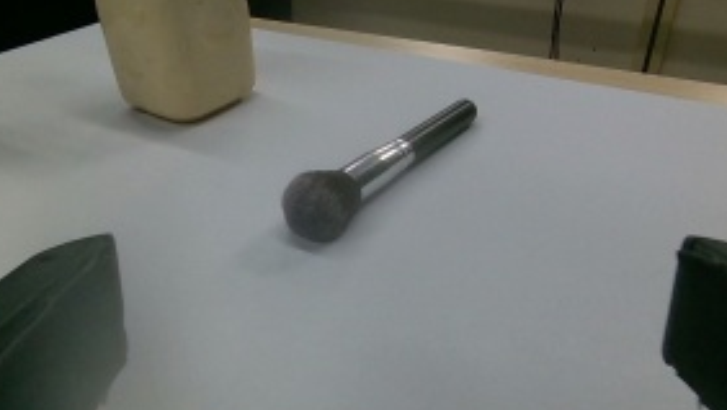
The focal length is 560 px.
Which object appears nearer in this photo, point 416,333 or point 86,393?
point 86,393

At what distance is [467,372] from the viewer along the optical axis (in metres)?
0.199

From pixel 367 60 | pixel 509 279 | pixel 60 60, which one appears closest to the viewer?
pixel 509 279

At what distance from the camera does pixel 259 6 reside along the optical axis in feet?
4.489

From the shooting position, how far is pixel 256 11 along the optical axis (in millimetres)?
1366

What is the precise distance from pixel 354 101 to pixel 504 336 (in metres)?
0.237

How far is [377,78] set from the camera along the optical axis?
1.457ft

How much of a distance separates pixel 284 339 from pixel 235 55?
242 millimetres

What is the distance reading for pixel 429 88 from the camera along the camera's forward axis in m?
0.423

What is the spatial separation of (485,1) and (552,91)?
1.200 meters

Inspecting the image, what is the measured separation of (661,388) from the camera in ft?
0.626

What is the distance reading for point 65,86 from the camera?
0.461 m

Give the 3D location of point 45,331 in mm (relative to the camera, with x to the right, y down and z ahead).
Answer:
(-37, 15, 64)

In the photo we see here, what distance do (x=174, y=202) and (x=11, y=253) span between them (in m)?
0.081

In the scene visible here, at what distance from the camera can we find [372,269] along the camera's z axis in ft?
0.815

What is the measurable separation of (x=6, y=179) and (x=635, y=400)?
13.60 inches

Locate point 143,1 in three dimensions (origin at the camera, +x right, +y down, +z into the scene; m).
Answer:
(-0.133, -0.123, 0.335)

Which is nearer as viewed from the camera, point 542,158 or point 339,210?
point 339,210

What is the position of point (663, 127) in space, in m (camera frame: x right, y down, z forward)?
(0.187, -0.048, 0.356)

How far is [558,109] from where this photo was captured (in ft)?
1.262

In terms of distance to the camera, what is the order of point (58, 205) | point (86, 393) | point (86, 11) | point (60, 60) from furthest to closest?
point (86, 11), point (60, 60), point (58, 205), point (86, 393)

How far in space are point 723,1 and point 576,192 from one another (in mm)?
1264
